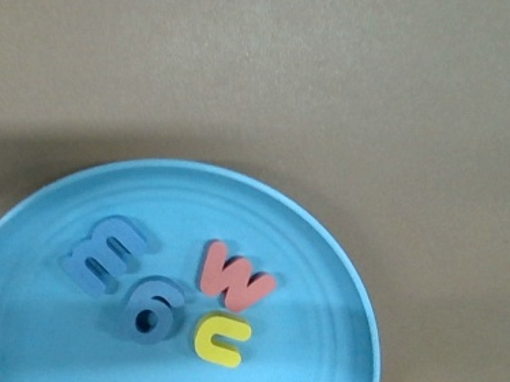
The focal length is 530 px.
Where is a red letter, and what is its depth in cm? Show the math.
Pixel: (235, 273)
Edges: (203, 261), (261, 300)
Size in the image = √((261 - 203)² + (300 - 261)²) = 70 px
Physical size ≈ 3.2 cm
Distance from the camera = focal length · physical size / size in the image = 530 · 3.2 / 70 = 24.2 cm
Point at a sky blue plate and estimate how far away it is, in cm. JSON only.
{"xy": [19, 329], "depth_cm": 24.5}
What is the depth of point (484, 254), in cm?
24.9
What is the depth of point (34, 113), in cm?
23.4
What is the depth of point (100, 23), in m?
0.23
